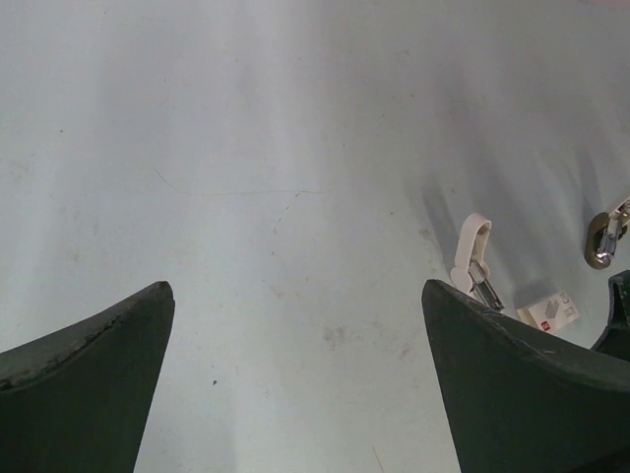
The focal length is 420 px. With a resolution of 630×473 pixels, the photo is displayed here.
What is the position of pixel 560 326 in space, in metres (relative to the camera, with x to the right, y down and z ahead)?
(0.240, 0.088, 0.418)

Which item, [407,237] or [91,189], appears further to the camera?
[407,237]

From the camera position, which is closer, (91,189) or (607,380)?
(607,380)

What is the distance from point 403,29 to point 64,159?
0.446m

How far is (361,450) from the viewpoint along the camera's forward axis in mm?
342

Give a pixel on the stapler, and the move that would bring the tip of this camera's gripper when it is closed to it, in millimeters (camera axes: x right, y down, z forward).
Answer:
[474, 258], offset (159, 3, 258)

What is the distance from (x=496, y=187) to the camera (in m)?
0.494

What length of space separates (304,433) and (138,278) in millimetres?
186

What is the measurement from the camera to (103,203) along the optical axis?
37.0 cm

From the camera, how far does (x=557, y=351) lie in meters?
0.085

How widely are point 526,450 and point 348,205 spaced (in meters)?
0.359

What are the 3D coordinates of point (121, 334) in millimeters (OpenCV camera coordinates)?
(-48, 24, 104)

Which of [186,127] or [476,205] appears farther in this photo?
[476,205]

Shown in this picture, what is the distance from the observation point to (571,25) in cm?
67.4

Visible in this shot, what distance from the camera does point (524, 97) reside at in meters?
0.572

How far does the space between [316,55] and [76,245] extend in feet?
1.122

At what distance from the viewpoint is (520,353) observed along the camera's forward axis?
8.4cm

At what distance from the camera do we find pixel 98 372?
9.3cm
